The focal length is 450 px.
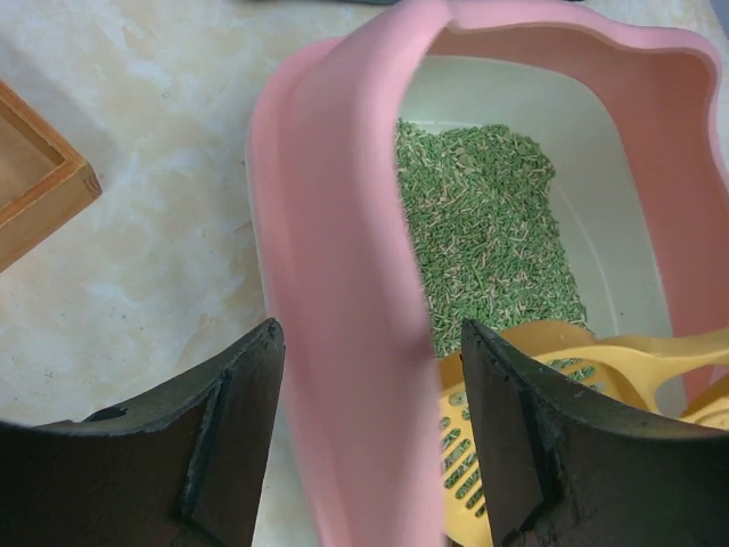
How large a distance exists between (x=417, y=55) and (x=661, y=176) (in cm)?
21.8

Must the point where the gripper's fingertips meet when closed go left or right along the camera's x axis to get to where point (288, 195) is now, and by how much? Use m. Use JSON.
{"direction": "left", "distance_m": 0.035}

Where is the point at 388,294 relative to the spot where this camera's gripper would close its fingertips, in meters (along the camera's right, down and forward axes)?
(0.005, -0.012, 0.000)

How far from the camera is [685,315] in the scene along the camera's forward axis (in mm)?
291

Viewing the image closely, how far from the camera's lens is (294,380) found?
7.62 inches

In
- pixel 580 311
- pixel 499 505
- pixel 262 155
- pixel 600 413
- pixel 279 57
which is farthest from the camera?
pixel 580 311

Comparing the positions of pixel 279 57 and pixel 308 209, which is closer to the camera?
pixel 308 209

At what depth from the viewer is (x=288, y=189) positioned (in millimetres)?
188

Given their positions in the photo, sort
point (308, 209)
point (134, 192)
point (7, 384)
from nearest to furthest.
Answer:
point (308, 209)
point (7, 384)
point (134, 192)

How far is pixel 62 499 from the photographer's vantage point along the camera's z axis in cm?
4.9

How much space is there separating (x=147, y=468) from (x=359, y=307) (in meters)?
0.105

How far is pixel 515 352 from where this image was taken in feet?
0.366

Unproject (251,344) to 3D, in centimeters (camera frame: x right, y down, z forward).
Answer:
(-3.2, 1.9, 11.8)

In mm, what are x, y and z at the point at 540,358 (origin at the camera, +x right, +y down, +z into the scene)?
(53, 26, 138)

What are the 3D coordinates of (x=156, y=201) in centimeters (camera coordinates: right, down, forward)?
(-12.5, -4.3, 25.9)

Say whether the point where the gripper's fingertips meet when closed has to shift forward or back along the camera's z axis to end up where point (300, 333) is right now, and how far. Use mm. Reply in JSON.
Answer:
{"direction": "forward", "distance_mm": 42}

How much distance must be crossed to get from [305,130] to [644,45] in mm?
189

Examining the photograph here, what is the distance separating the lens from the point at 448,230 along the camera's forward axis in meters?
0.310

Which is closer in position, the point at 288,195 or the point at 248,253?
the point at 288,195

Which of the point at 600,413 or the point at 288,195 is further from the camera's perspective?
the point at 288,195

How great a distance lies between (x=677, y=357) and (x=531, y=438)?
9.1 cm

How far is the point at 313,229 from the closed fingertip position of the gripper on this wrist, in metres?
0.051

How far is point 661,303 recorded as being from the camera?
308mm

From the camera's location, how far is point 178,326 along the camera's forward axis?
0.254m

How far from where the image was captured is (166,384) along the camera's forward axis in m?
0.093

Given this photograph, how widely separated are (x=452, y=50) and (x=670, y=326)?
235 mm

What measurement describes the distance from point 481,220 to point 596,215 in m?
0.101
